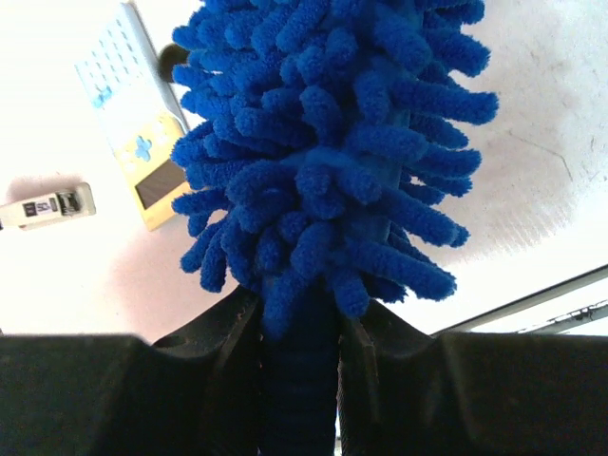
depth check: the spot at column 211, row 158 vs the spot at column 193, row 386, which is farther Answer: spot at column 211, row 158
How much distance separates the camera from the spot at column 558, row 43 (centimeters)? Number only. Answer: 17.0
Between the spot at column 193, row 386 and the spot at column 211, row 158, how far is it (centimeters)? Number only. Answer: 7.5
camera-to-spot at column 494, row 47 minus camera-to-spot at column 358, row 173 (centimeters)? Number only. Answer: 9.0
